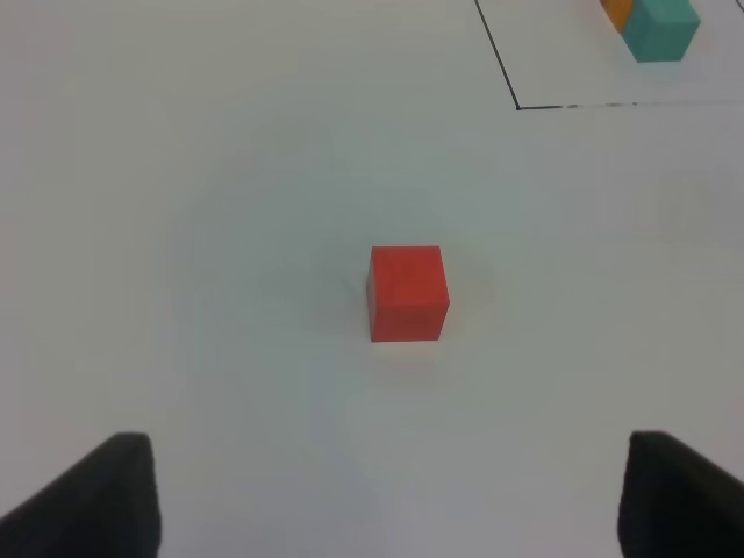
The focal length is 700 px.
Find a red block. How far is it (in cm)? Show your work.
Pixel: (407, 284)
Edges: (408, 247), (408, 341)
Span in pixels = 341 − 247 = 94 px
True span ≈ 5.3 cm
Depth = focal length × true span / span in pixels = 700 × 5.3 / 94 = 39.5 cm
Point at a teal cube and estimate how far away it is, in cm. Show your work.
Pixel: (659, 29)
Edges: (623, 31), (695, 31)
Span in pixels = 695 − 623 = 72 px
True span ≈ 5.6 cm
Depth = focal length × true span / span in pixels = 700 × 5.6 / 72 = 54.4 cm
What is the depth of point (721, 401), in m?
0.392
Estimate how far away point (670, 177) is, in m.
0.495
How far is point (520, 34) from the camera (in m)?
0.584
